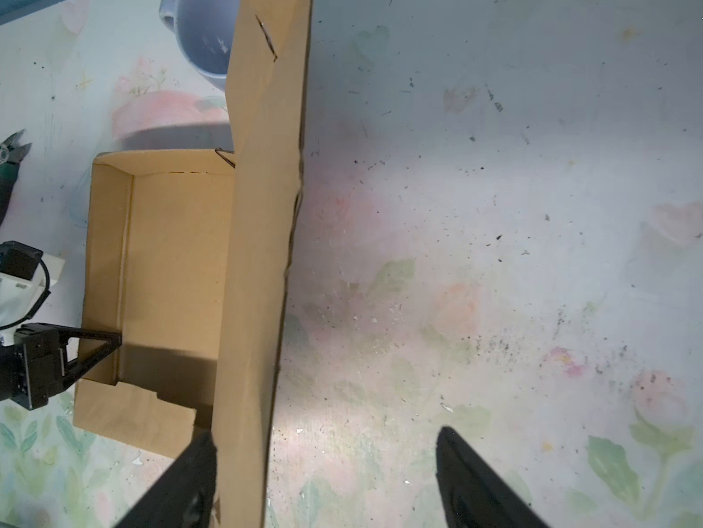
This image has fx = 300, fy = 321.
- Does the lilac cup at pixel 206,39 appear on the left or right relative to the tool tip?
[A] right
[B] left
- B
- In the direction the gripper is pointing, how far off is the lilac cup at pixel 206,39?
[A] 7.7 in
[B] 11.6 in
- B
